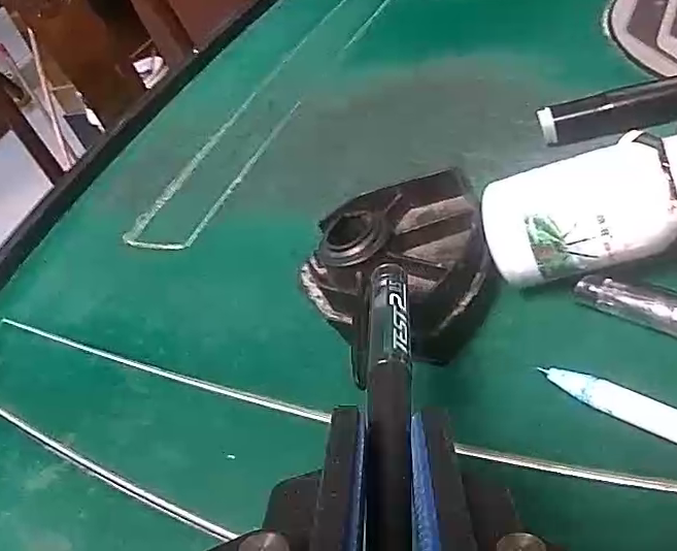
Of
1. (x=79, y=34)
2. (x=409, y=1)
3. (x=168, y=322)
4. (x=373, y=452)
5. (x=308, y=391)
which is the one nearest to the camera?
(x=373, y=452)

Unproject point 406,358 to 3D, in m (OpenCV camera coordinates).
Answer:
(0.015, 0.018, 0.139)

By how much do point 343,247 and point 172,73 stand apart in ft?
1.014

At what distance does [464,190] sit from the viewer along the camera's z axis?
202mm

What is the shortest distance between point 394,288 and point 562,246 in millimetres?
51

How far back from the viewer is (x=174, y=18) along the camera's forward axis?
115.7cm

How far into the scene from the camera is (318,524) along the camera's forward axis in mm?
86

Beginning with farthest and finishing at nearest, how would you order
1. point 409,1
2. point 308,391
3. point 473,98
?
point 409,1, point 473,98, point 308,391

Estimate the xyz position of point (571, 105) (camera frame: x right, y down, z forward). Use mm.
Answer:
(92, -67, 233)

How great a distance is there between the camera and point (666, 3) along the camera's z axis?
0.950 feet

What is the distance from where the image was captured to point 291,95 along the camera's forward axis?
1.192 ft

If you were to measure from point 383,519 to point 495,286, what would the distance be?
4.46 inches

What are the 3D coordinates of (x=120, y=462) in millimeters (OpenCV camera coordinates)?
(-79, 67, 211)

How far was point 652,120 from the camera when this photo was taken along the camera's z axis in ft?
0.735

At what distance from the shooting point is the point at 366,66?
1.163 feet

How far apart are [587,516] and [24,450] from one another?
0.703ft

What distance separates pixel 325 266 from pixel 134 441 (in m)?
0.095

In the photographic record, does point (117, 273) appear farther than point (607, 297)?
Yes

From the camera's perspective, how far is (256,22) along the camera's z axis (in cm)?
49.4

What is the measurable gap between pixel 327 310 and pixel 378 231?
0.029 metres

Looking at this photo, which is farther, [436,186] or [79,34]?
[79,34]

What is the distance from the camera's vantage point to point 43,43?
97.7 centimetres

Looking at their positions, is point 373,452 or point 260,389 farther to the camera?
point 260,389
